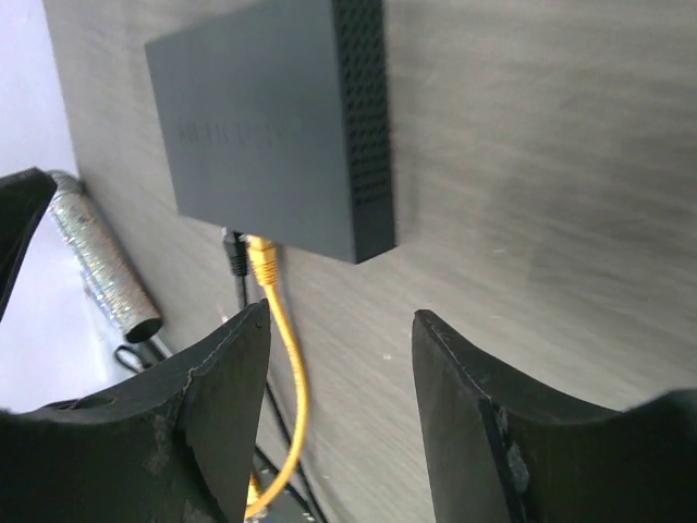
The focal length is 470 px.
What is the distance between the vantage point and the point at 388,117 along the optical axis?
0.589 ft

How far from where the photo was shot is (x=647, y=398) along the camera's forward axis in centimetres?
14.0

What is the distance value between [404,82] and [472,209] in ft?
0.171

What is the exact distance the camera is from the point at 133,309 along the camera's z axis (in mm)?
444

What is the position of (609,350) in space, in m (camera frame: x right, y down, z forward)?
(0.080, 0.027, 0.145)

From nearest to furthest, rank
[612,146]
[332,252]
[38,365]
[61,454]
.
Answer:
1. [61,454]
2. [612,146]
3. [332,252]
4. [38,365]

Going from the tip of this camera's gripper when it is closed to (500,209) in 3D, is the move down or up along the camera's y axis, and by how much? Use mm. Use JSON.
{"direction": "up", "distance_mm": 35}

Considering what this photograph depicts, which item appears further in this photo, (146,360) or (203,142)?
(146,360)

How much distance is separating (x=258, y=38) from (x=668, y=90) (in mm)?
140

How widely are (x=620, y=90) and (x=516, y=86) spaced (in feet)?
0.095

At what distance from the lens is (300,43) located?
0.547 ft

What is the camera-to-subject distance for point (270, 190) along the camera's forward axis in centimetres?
20.9

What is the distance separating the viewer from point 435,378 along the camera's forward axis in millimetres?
106

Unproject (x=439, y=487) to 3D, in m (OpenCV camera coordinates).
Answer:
(0.020, 0.049, 0.102)

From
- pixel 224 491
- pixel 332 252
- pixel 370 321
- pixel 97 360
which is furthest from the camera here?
pixel 97 360

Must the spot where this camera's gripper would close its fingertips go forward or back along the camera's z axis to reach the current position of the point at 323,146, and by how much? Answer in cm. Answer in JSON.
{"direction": "forward", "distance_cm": 2.6}

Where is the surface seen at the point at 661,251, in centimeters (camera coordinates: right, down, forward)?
(8.4, -0.3, 12.6)

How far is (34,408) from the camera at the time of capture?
0.696 meters

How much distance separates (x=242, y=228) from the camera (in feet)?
0.782

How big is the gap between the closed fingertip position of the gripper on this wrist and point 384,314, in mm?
71

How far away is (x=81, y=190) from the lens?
525 mm

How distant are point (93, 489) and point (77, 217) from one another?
514 millimetres

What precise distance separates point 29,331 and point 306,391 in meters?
0.555

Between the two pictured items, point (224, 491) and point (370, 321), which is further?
point (370, 321)

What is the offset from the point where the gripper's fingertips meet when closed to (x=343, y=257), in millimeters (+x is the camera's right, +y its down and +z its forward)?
(2, -19, 37)

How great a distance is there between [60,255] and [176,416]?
675mm
